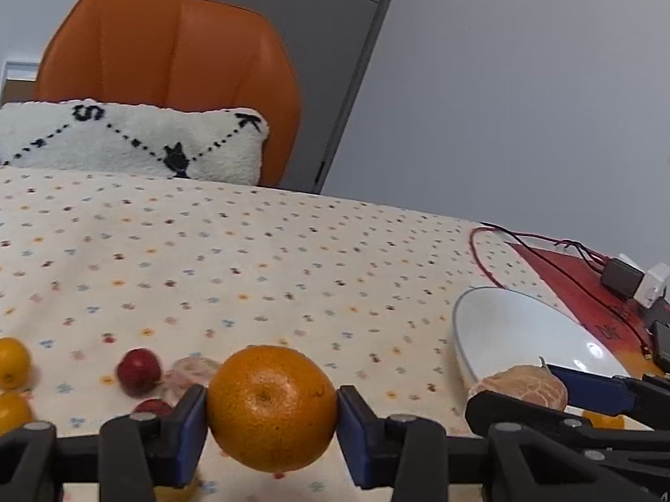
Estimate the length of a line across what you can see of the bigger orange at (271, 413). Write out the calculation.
True span ≈ 3.8 cm
Edge pixels: (271, 346), (271, 471)
Span in the image = 471 − 346 = 125 px
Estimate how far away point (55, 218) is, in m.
0.35
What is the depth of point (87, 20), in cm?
67.2
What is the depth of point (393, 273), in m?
0.44
